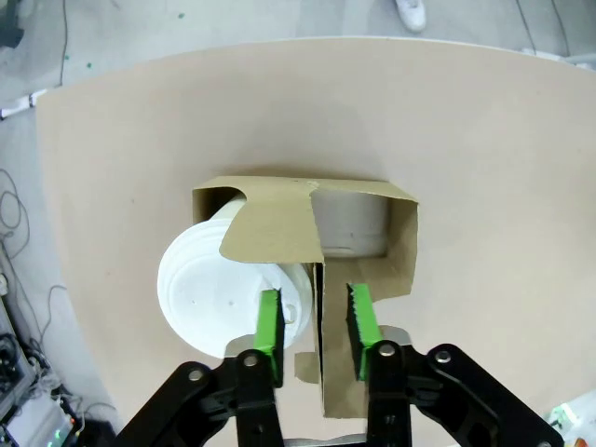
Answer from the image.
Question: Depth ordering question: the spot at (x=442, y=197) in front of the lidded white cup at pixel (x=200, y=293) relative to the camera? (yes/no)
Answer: No.

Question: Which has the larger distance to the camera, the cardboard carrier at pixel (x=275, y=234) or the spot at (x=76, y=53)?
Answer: The spot at (x=76, y=53).

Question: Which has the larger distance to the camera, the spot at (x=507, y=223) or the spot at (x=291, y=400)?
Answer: The spot at (x=291, y=400).

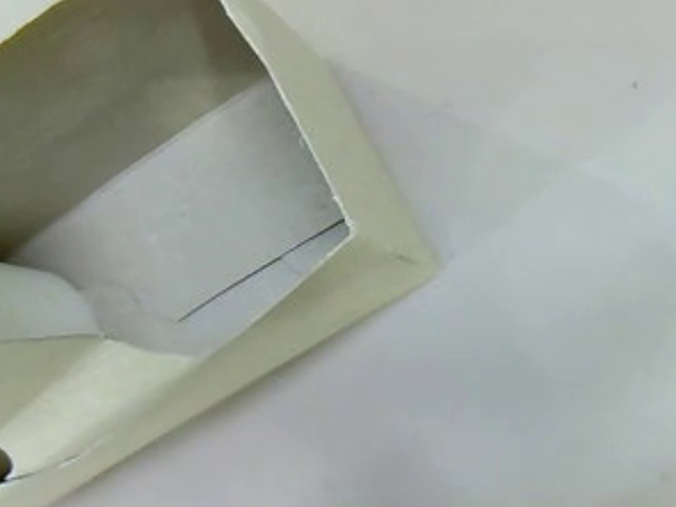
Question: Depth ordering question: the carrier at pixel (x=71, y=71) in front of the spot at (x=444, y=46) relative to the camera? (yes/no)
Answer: Yes.

